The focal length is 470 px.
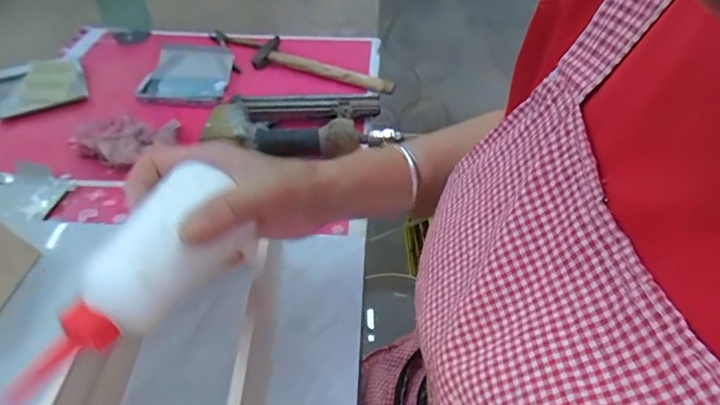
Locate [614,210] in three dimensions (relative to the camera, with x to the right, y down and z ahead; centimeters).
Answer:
(9.6, 0.3, 17.8)

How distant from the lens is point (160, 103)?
73.4cm

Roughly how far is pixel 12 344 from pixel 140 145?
281mm

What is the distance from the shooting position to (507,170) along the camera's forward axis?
0.791ft

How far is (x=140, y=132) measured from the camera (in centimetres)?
62.0

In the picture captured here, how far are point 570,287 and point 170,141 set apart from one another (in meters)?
0.60

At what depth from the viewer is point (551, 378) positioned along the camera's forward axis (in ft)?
0.56

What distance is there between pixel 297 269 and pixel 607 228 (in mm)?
349

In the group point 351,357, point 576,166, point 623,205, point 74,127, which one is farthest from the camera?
point 74,127

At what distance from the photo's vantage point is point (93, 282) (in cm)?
48.6

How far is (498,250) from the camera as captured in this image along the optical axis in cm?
21.4

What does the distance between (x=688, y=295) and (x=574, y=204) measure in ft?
0.19

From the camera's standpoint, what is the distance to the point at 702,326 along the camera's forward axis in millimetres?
141

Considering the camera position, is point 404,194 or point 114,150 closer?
point 404,194

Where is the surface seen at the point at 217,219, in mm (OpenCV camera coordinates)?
(-81, 9, 266)

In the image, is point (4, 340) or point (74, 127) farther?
point (74, 127)

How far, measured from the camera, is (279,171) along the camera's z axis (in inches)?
11.87

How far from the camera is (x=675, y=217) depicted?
154 mm

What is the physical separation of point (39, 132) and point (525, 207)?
0.71 metres

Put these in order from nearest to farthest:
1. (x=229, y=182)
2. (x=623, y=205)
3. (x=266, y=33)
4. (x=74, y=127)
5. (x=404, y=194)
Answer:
(x=623, y=205), (x=229, y=182), (x=404, y=194), (x=74, y=127), (x=266, y=33)

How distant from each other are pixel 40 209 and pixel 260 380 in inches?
15.37

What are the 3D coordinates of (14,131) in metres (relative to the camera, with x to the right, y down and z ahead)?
(-0.493, -0.101, 0.671)

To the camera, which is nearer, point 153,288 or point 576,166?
point 576,166
